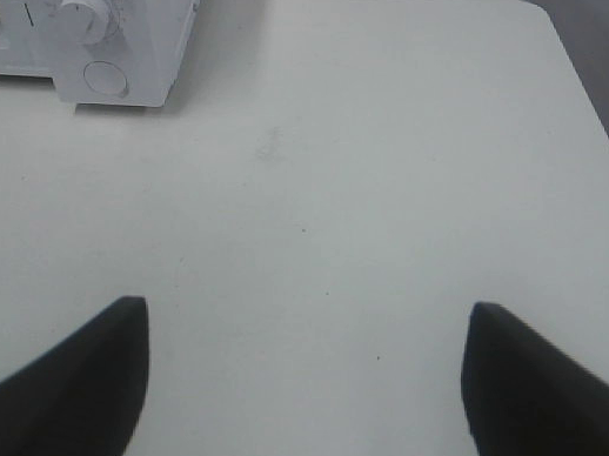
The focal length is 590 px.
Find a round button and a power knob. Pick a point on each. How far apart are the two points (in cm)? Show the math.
Round button: at (106, 80), depth ~ 49.3 cm
Power knob: at (85, 17), depth ~ 43.3 cm
Offset in the image plane ~ 3.6 cm
Depth offset = 49.3 - 43.3 = 6.0 cm
Distance = sqrt(offset in the image plane**2 + depth offset**2) = sqrt(3.6**2 + 6.0**2) = 7.0 cm
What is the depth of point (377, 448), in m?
0.337
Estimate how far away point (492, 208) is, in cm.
46.8
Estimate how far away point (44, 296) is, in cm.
39.7
